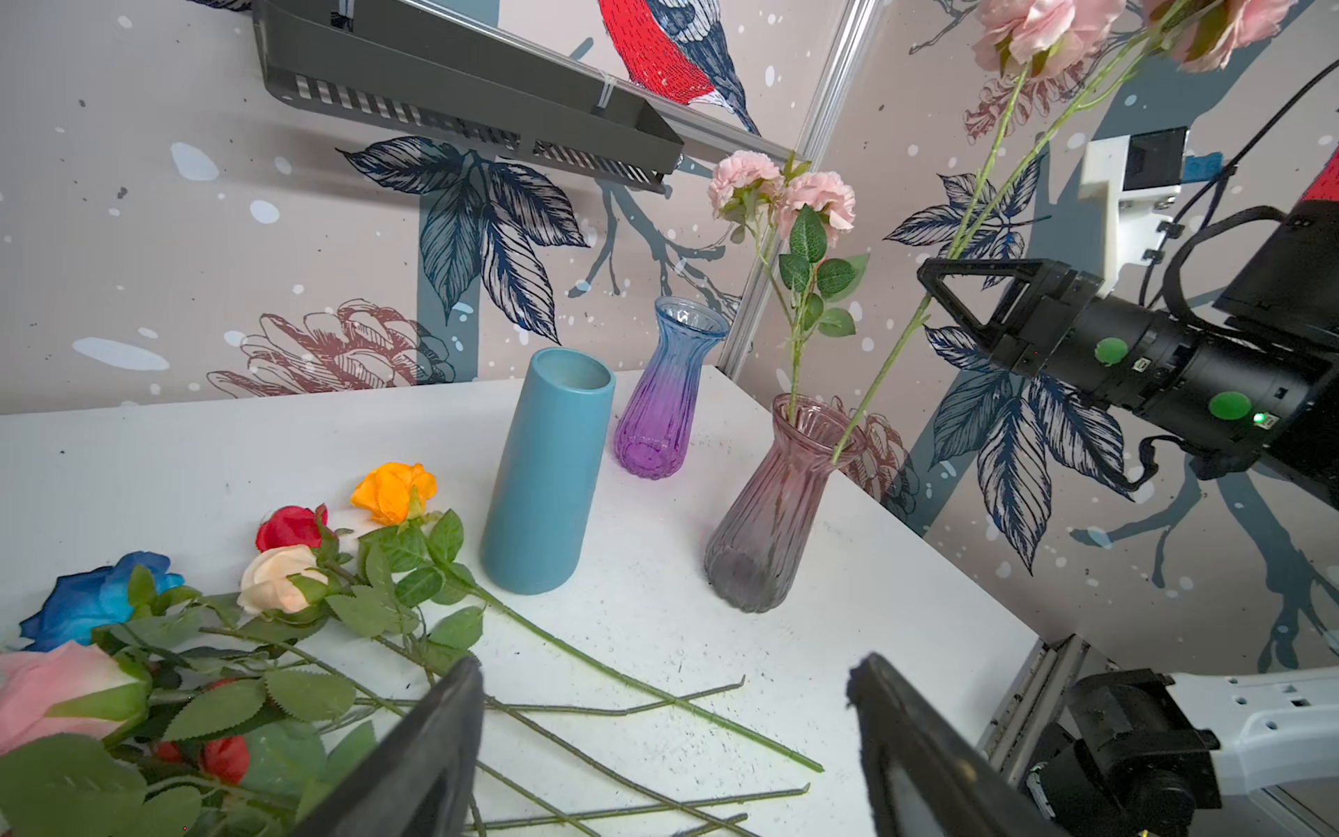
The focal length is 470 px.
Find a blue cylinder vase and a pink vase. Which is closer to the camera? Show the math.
Blue cylinder vase: at (560, 423), depth ≈ 37.6 cm
Pink vase: at (755, 547), depth ≈ 49.1 cm
Comparison: 37.6 < 49.1
Closer: blue cylinder vase
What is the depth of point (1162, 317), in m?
0.285
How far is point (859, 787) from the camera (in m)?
0.405
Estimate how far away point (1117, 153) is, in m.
0.284
